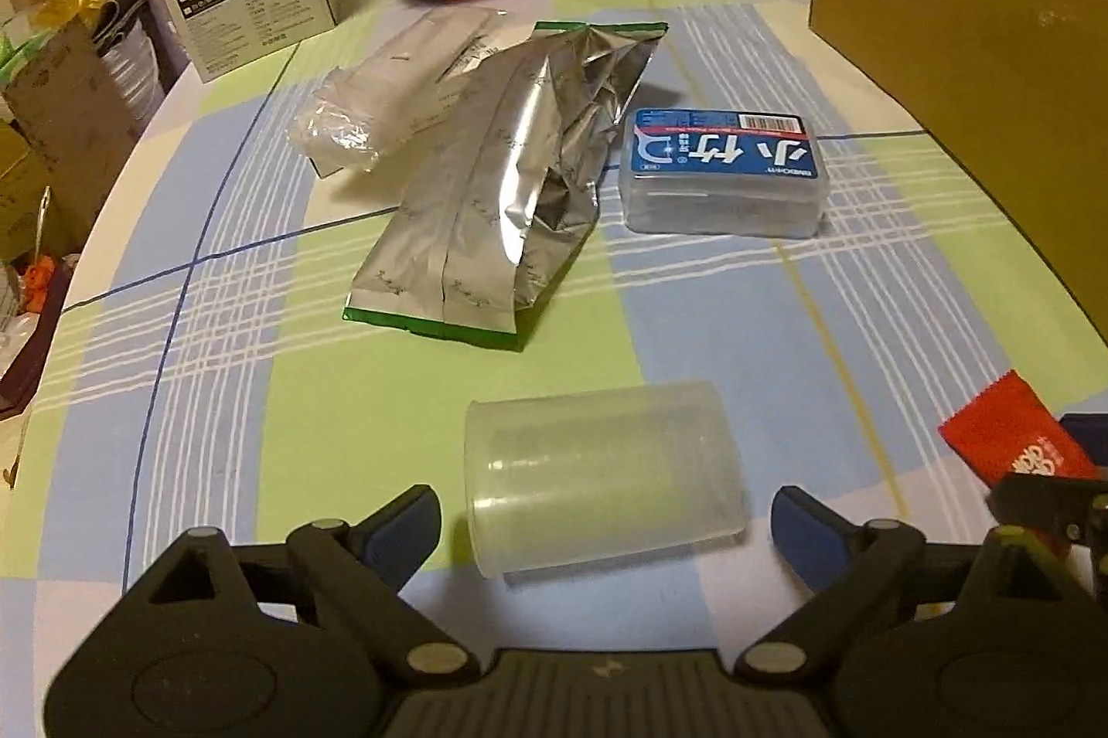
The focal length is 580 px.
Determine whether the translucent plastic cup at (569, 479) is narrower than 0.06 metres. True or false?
True

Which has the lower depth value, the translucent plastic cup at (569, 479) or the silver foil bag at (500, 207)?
translucent plastic cup

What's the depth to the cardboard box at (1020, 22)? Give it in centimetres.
17.1

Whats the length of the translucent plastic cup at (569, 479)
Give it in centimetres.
7.0

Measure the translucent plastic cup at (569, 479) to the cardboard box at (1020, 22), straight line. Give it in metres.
0.260

